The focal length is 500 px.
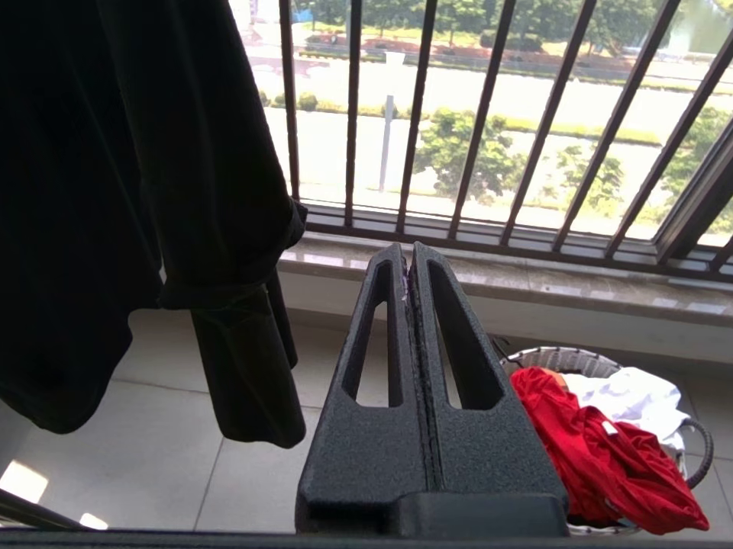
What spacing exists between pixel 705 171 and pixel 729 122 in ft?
0.397

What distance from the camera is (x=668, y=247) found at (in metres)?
1.202

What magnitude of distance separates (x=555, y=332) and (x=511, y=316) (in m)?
0.134

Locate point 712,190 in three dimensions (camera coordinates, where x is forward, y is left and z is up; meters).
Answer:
(1.079, -0.747, 0.183)

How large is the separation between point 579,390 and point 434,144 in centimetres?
58.4

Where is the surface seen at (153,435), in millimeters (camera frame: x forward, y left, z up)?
(1208, 529, -397)

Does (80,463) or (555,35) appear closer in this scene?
(555,35)

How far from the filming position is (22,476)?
3.702ft

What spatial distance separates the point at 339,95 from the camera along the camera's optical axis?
3.337 feet

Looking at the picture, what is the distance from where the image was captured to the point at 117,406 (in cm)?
124.9

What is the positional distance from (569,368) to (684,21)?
664 mm

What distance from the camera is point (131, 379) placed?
4.266ft

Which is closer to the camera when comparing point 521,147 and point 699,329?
point 521,147

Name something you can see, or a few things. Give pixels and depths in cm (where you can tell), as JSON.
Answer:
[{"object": "black T-shirt", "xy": [64, 191]}, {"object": "red garment", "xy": [598, 458], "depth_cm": 82.6}, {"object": "basket", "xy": [709, 451], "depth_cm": 82.1}]

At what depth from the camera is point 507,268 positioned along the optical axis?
1252 mm

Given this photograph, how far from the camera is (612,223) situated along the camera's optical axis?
120.4 centimetres

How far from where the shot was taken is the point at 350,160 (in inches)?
43.36

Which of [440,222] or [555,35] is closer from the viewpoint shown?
[555,35]
